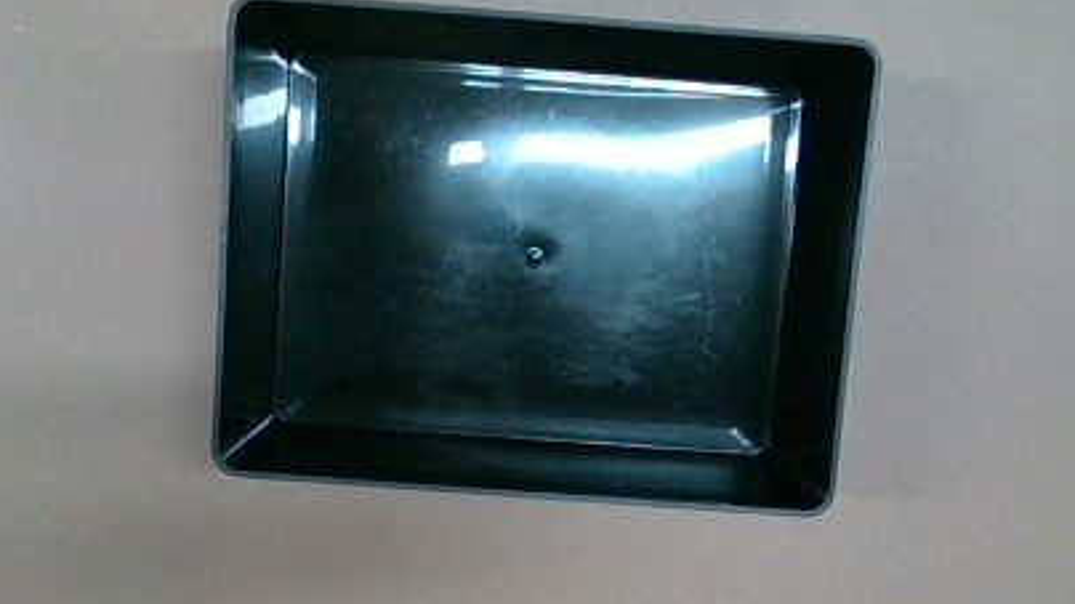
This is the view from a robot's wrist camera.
**Question:** Does the shallow rectangular glossy black box at x=541, y=254 have a width larger than 10 centimeters? True or false?
**Answer:** true

**Question:** What distance separates the shallow rectangular glossy black box at x=541, y=254 from the camera? Tell me briefly.
**Answer:** Around 61.5 centimeters.

